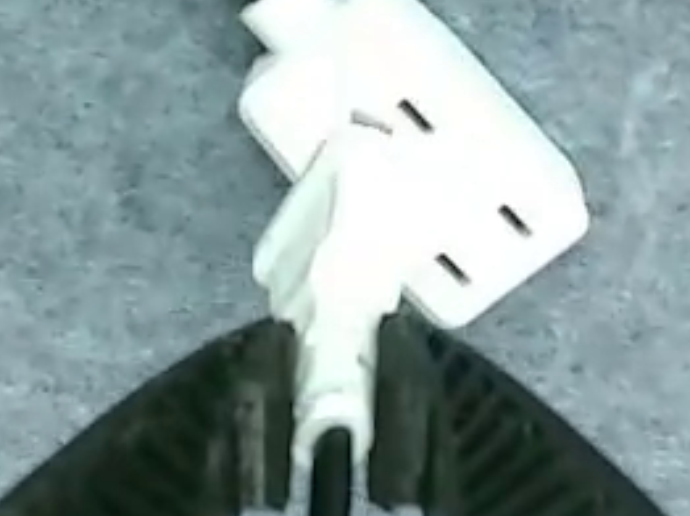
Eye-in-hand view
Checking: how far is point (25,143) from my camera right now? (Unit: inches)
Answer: about 8.5 inches
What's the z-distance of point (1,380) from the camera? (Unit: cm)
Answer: about 24.0 centimetres
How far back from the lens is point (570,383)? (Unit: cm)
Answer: about 22.4 centimetres
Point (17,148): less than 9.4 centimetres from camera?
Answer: no
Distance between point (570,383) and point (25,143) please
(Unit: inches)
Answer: about 4.2 inches
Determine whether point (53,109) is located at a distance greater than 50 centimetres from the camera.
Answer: no
